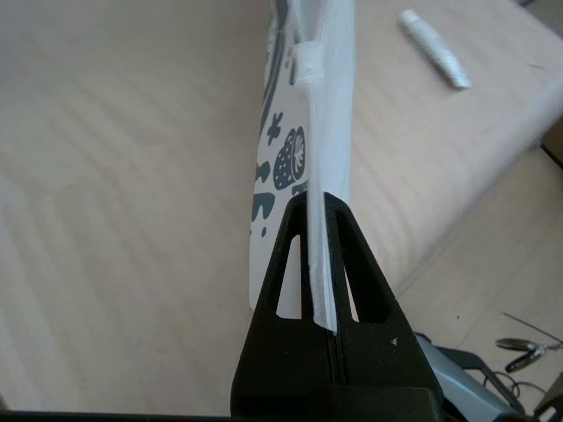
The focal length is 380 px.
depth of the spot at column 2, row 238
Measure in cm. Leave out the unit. 14.3
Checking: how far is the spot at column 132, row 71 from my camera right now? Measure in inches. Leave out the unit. 7.8
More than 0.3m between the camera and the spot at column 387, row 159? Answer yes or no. no
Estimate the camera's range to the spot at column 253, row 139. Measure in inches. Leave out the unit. 7.8
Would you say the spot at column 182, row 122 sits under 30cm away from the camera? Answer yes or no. yes
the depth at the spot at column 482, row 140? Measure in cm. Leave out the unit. 24.9
